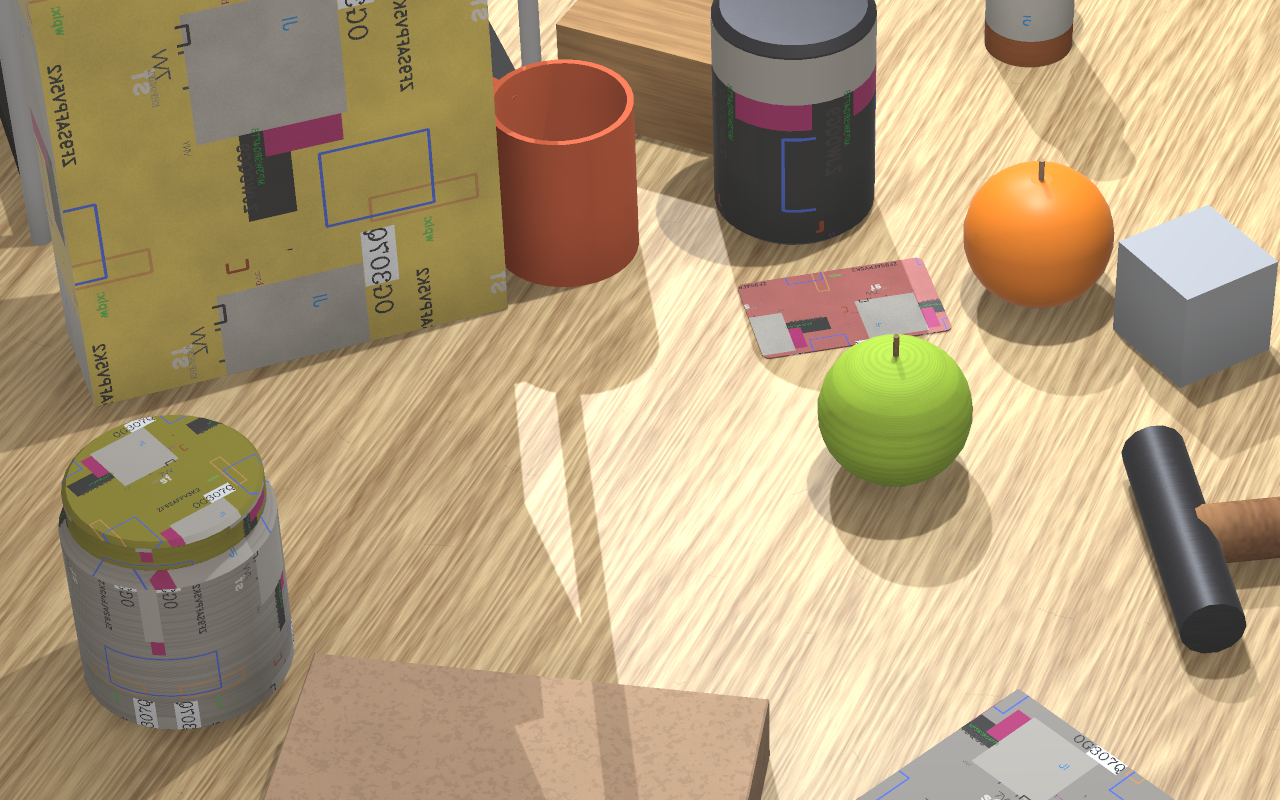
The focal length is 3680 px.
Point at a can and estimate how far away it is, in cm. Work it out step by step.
Position in the image: (794, 116)
Edge pixels: (713, 122), (875, 122)
Apparent size = 875 - 713 = 162 px
Real size ~ 7.3 cm
Distance from the camera = focal length * real size / apparent size = 3680 * 7.3 / 162 = 165.8 cm
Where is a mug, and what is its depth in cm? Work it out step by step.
Position in the image: (566, 172)
Edge pixels: (561, 59), (576, 285)
Apparent size = sqrt((576 - 561)**2 + (285 - 59)**2) = 226 px
Real size ~ 10.2 cm
Distance from the camera = focal length * real size / apparent size = 3680 * 10.2 / 226 = 166.1 cm
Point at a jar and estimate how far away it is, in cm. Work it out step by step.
Position in the image: (176, 572)
Edge pixels: (151, 417), (202, 726)
Apparent size = sqrt((202 - 151)**2 + (726 - 417)**2) = 313 px
Real size ~ 12.3 cm
Distance from the camera = focal length * real size / apparent size = 3680 * 12.3 / 313 = 144.6 cm
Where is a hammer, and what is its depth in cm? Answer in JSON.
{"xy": [1196, 537], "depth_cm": 148.0}
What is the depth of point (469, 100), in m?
1.57
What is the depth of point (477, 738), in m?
1.40
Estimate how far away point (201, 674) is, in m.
1.43
